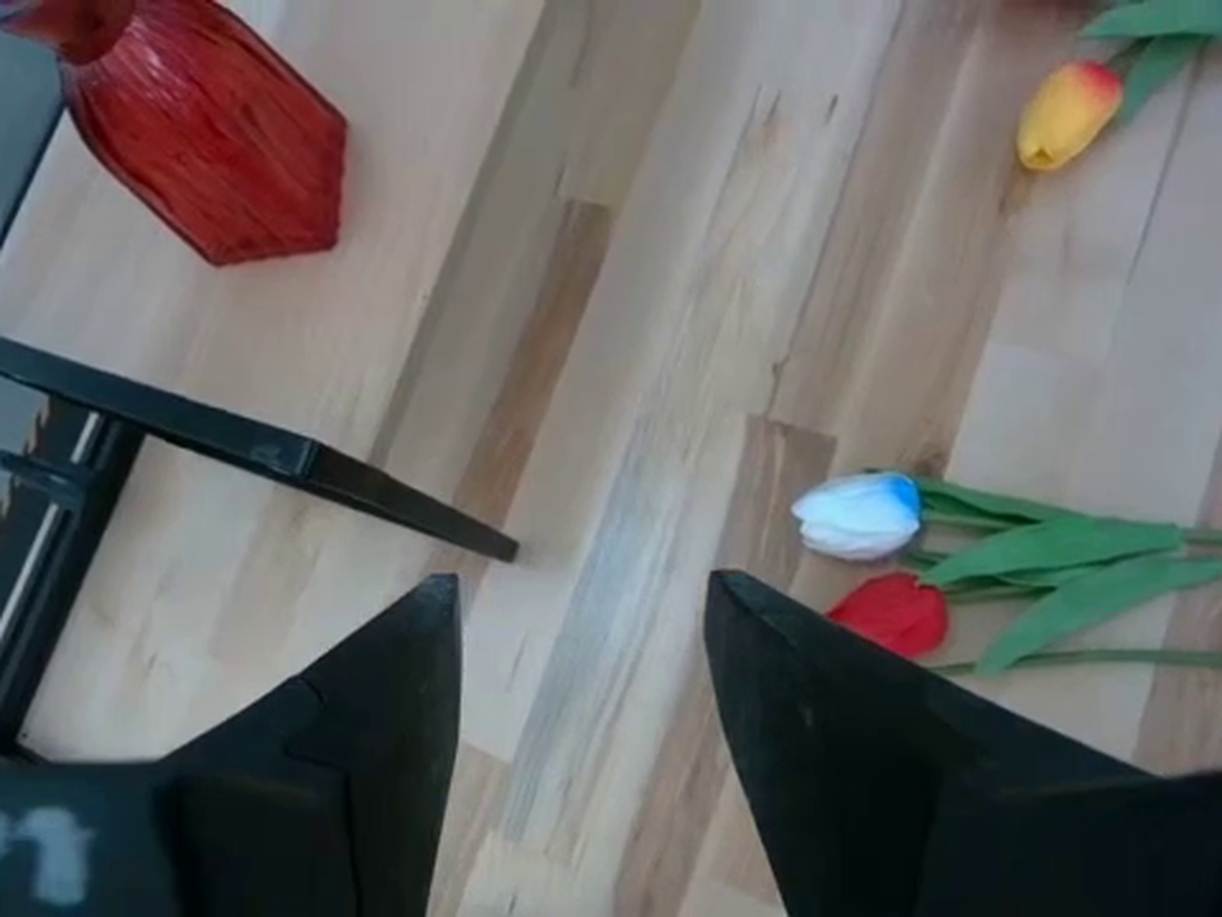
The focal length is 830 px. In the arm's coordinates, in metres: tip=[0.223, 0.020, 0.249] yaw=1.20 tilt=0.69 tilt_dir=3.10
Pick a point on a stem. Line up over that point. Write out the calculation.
Stem: at (1080, 658)
Where the gripper would land: (704, 683)
Offset right in the image: about 0.141 m
Offset up in the image: about 0.007 m
Image right, in the arm's axes = (cos(yaw), sin(yaw)) = (cos(1.20), sin(1.20)) = (0.362, 0.932)
Image up, in the arm's axes = (-sin(yaw), cos(yaw)) = (-0.932, 0.362)
Move = offset right * image right + offset up * image up = 0.141 * (0.362, 0.932) + 0.007 * (-0.932, 0.362) = (0.045, 0.134) m
Target = tip + move = (0.223, 0.020) + (0.045, 0.134) = (0.268, 0.154) m
Distance to move = sqrt(0.045^2 + 0.134^2) = 0.141 m
Lined up before the move (within 0.02 m)? 0.141 >= 0.02, so no
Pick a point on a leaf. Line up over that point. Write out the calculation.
Leaf: at (1126, 584)
Where the gripper would land: (704, 683)
Offset right in the image: about 0.159 m
Offset up in the image: about 0.033 m
Image right, in the arm's axes = (cos(yaw), sin(yaw)) = (cos(1.20), sin(1.20)) = (0.362, 0.932)
Image up, in the arm's axes = (-sin(yaw), cos(yaw)) = (-0.932, 0.362)
Move = offset right * image right + offset up * image up = 0.159 * (0.362, 0.932) + 0.033 * (-0.932, 0.362) = (0.027, 0.160) m
Target = tip + move = (0.223, 0.020) + (0.027, 0.160) = (0.250, 0.180) m
Distance to move = sqrt(0.027^2 + 0.160^2) = 0.162 m
Lined up before the move (within 0.02 m)? 0.162 >= 0.02, so no
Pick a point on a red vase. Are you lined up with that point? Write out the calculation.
Red vase: at (215, 131)
Where the gripper would land: (704, 683)
Offset right in the image: about -0.117 m
Offset up in the image: about 0.149 m
Image right, in the arm's axes = (cos(yaw), sin(yaw)) = (cos(1.20), sin(1.20)) = (0.362, 0.932)
Image up, in the arm's axes = (-sin(yaw), cos(yaw)) = (-0.932, 0.362)
Move = offset right * image right + offset up * image up = -0.117 * (0.362, 0.932) + 0.149 * (-0.932, 0.362) = (-0.181, -0.055) m
Target = tip + move = (0.223, 0.020) + (-0.181, -0.055) = (0.042, -0.035) m
Distance to move = sqrt((-0.181)^2 + (-0.055)^2) = 0.189 m
Lined up (within 0.02 m)? 0.189 >= 0.02, so no
